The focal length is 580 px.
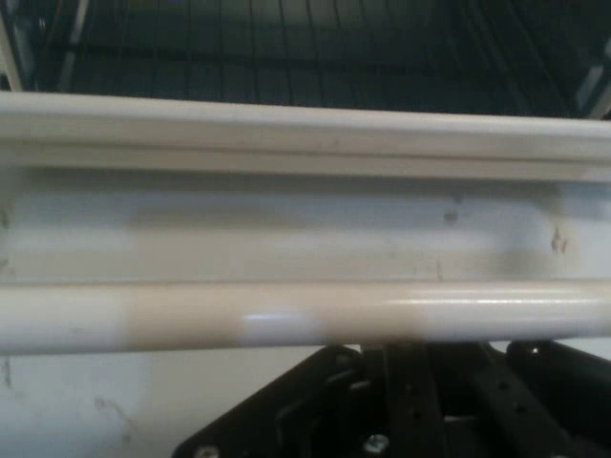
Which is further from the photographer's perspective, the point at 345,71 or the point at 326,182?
the point at 345,71

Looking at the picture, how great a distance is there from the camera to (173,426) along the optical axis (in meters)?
0.306

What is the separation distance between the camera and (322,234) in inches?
15.36

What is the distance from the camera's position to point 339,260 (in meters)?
0.381

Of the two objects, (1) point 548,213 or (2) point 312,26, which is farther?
(2) point 312,26

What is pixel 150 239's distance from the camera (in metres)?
0.378

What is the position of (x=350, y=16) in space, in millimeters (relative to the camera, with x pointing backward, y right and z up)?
(-552, 42, 202)

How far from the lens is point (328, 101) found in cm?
47.2

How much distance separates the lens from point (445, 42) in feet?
1.803

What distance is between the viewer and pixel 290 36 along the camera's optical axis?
518 mm

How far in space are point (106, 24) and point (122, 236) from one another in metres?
0.216

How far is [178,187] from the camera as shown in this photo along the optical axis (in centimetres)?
39.6

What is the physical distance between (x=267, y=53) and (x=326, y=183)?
0.502 ft

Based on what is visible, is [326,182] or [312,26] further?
[312,26]

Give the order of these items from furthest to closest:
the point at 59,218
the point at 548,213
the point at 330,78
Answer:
the point at 330,78 → the point at 548,213 → the point at 59,218

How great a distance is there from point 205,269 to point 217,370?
0.068 meters

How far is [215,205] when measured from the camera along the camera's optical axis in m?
0.390

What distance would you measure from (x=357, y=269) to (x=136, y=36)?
278 mm

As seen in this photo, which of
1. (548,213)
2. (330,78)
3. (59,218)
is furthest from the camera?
(330,78)

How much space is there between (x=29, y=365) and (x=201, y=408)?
3.75 inches

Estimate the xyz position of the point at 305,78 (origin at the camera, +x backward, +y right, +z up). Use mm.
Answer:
(-486, 0, 126)

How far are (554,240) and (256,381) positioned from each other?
240 millimetres

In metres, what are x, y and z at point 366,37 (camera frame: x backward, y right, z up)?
(-0.535, 0.055, 0.176)
